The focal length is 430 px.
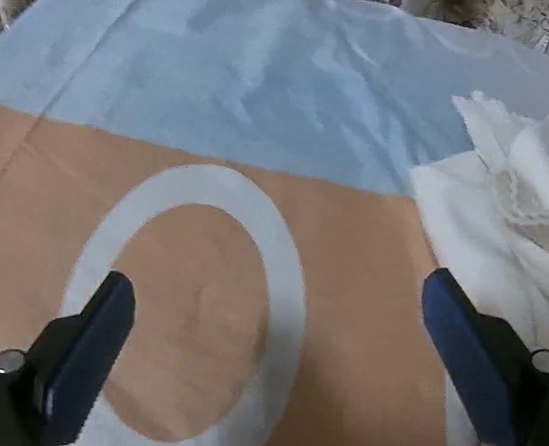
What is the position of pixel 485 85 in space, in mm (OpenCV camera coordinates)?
(171, -106, 307)

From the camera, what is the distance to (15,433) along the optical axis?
5.6cm

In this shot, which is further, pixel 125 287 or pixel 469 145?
pixel 469 145

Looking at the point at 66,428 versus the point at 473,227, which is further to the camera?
the point at 473,227

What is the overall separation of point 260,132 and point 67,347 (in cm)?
18.0

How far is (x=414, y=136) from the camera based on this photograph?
257 millimetres

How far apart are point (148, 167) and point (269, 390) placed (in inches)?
4.84

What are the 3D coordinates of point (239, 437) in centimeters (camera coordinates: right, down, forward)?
(-1.3, 8.1, 14.9)

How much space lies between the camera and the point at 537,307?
169mm

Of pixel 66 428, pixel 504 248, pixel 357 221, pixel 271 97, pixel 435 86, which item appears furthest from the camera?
pixel 435 86

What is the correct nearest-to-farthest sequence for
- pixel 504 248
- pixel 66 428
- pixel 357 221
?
pixel 66 428, pixel 504 248, pixel 357 221

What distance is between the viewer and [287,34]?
295 mm

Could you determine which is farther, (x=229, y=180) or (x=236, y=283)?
(x=229, y=180)

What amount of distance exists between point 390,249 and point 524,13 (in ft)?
1.745

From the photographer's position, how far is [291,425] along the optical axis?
0.154m

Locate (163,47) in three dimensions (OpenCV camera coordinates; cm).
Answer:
(-7.6, -11.7, 26.8)

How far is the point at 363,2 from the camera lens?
0.353 m

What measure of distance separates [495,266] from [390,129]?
0.114 meters

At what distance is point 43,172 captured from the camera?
199mm

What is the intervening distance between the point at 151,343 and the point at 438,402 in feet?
0.396

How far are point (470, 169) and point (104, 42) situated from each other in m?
0.249

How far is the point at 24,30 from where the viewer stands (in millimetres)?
258

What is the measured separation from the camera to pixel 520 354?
0.077m
